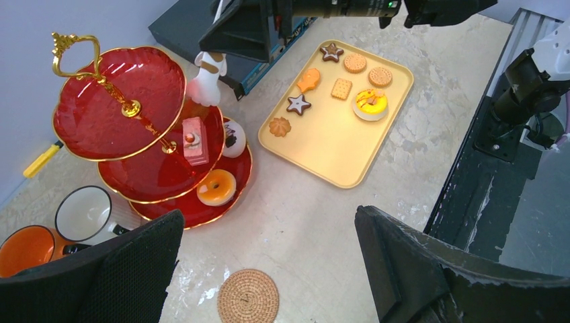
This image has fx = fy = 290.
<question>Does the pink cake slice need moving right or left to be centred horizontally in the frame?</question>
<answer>right</answer>
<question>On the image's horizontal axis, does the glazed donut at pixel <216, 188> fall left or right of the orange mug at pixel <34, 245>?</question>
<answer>right</answer>
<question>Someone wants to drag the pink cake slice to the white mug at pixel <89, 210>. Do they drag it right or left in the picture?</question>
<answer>left</answer>
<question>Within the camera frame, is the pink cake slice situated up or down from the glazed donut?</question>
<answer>up</answer>
